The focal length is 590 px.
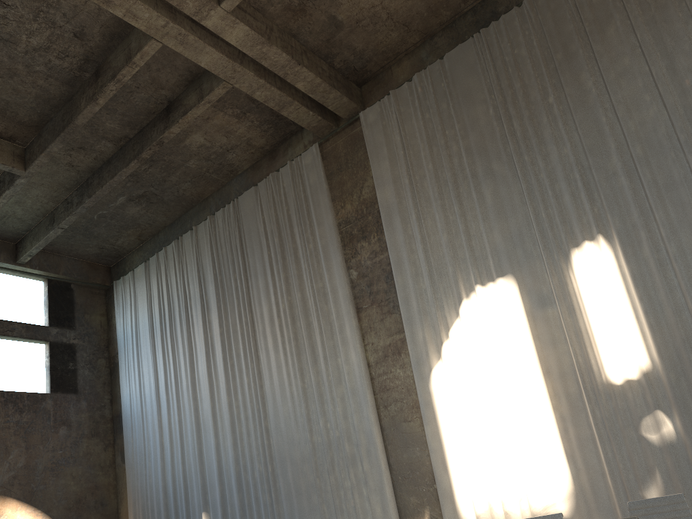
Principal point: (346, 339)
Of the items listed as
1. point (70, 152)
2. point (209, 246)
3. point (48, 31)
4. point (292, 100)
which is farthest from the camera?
point (209, 246)

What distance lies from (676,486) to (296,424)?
651 cm

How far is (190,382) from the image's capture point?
44.5ft

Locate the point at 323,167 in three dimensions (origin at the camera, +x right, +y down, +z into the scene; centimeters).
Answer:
(-45, -344, 1190)

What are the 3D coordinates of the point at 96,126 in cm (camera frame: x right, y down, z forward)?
(-483, -414, 1150)

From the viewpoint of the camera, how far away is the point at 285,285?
1207 centimetres

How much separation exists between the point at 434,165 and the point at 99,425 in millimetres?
10852

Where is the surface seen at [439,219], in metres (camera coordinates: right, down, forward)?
(1.57, -2.01, 9.96)

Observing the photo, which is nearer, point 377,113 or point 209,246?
point 377,113

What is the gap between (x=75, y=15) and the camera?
916 centimetres

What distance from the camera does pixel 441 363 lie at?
970cm

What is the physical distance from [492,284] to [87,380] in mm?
11236

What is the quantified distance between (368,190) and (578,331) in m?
4.94

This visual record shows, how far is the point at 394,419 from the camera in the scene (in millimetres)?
10250

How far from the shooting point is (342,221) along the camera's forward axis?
11607 mm

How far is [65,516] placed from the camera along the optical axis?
553 inches

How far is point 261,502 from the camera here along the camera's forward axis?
11.7 m

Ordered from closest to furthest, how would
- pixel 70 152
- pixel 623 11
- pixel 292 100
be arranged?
pixel 623 11 < pixel 292 100 < pixel 70 152

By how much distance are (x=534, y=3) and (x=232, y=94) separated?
5.56 meters

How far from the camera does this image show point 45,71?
10.1 m

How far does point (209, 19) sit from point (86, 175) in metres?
5.39

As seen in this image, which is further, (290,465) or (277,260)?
(277,260)

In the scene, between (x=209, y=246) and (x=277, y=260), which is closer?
(x=277, y=260)
